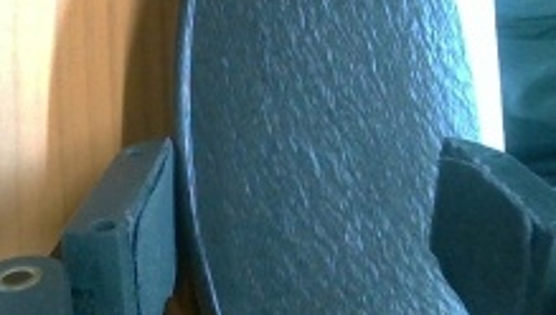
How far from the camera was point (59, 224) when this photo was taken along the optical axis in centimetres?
9.8

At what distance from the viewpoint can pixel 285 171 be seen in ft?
0.459

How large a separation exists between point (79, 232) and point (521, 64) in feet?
3.607

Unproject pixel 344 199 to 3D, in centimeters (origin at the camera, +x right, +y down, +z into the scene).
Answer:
(2.0, 1.3, 17.1)

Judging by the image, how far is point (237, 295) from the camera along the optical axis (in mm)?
120

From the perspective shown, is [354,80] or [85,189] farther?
[354,80]

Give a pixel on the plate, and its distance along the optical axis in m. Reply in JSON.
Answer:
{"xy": [321, 153], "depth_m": 0.164}

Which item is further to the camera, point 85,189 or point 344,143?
point 344,143

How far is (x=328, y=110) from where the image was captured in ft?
0.554

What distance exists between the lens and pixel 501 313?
0.082m

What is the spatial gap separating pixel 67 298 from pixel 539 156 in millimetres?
1665

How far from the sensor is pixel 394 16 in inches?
8.16

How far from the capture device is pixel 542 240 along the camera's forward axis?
7.3 centimetres

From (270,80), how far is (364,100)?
5.8 cm

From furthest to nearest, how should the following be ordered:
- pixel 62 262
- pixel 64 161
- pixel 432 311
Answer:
1. pixel 432 311
2. pixel 64 161
3. pixel 62 262

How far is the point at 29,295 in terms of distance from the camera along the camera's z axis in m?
0.062

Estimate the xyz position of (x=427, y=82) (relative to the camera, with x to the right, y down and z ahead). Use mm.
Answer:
(61, -31, 229)

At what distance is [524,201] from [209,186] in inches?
2.10
